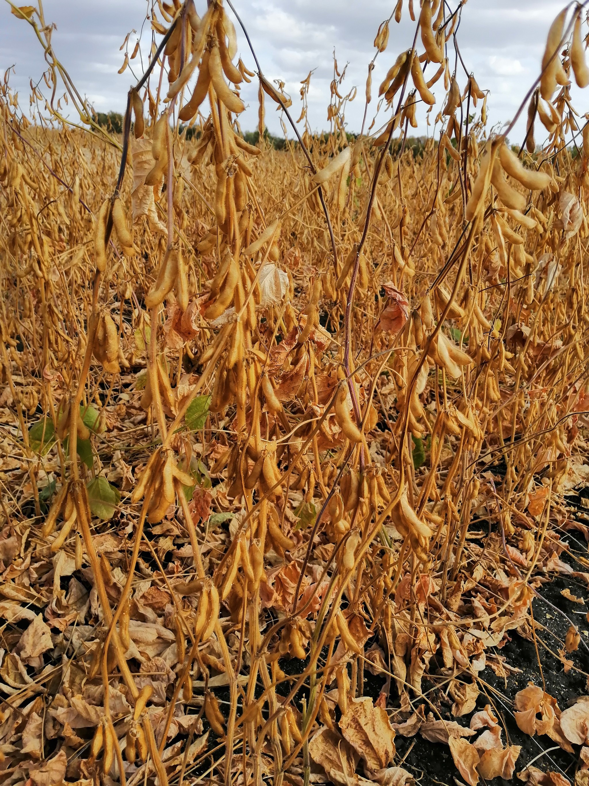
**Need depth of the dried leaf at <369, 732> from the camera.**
674 mm

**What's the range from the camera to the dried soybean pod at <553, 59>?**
361 mm

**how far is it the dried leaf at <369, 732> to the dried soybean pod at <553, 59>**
575 mm

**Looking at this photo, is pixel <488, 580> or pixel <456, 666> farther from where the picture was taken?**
pixel <488, 580>

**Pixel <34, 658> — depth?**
745 mm

